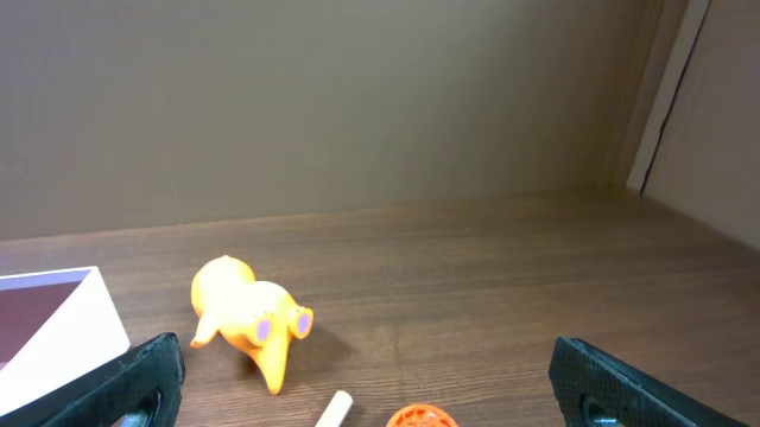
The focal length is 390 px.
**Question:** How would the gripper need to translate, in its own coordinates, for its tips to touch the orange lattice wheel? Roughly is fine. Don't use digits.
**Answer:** right thirty-one millimetres, down one hundred seventy-two millimetres and forward one hundred twenty millimetres

